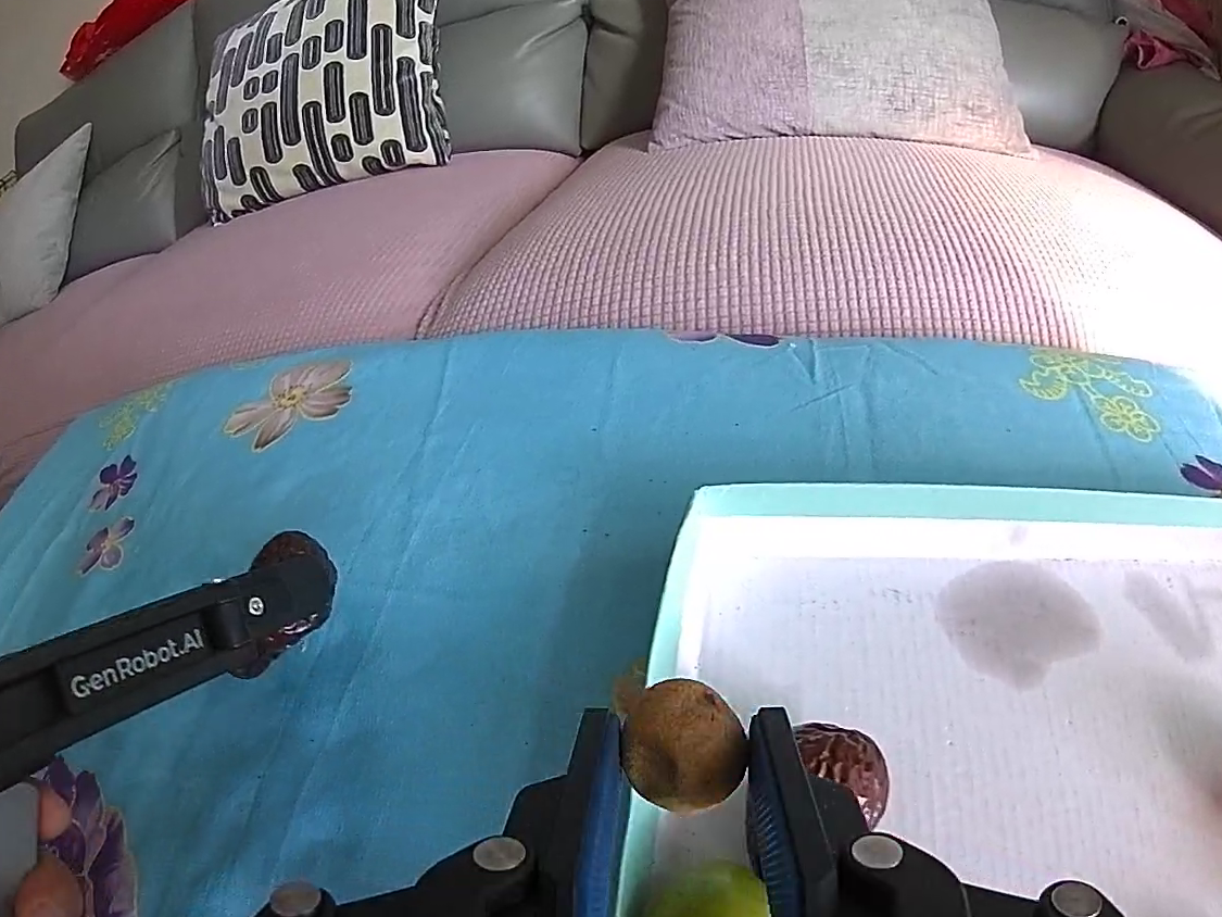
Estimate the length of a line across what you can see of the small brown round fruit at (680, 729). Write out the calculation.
Real span ~ 2.5 cm
Opposite edges: (680, 678), (680, 813)
Span in the image = 813 - 678 = 135 px
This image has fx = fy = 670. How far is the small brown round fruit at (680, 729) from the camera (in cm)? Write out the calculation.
Depth = focal length * real span / span in the image = 670 * 2.5 / 135 = 12.4 cm
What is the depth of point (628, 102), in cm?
72.7
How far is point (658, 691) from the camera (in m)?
0.12
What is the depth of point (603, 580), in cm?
23.5
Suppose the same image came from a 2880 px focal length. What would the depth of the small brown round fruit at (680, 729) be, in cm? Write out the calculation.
Depth = focal length * real span / span in the image = 2880 * 2.5 / 135 = 53.3 cm
